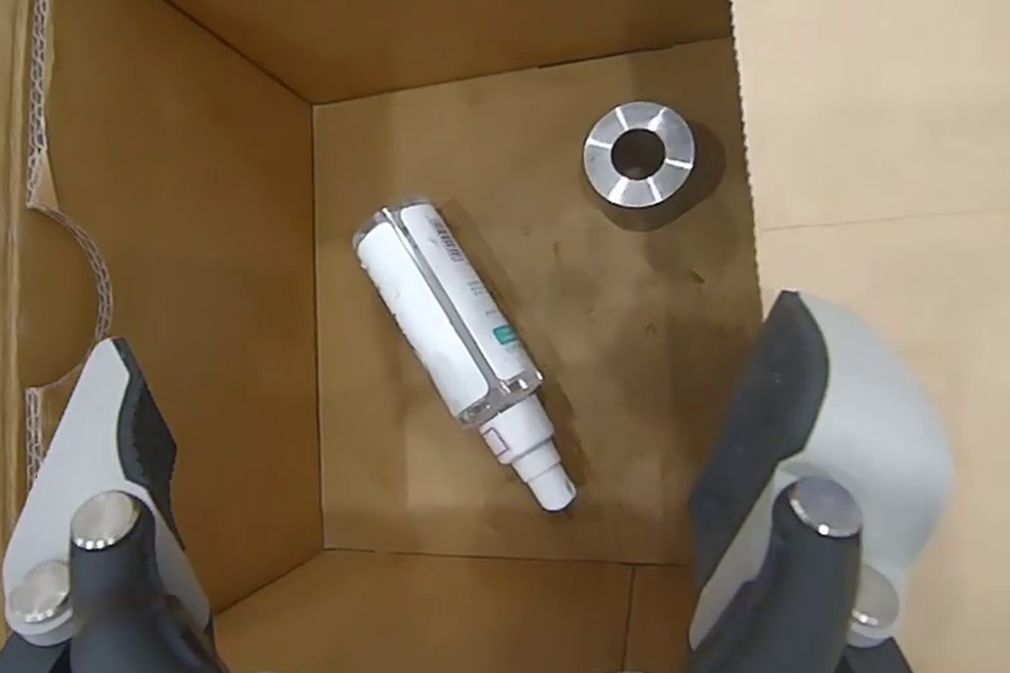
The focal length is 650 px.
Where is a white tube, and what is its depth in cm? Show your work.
Position in the image: (450, 331)
Endpoints: (384, 209), (566, 508)
Size in pixels = √((566 − 384)² + (508 − 209)²) = 350 px
True size ≈ 14.1 cm
Distance = focal length × true size ÷ size in pixels = 650 × 14.1 ÷ 350 = 26.2 cm
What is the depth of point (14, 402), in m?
0.197
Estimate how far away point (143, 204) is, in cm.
23.6
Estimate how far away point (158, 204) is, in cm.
24.2
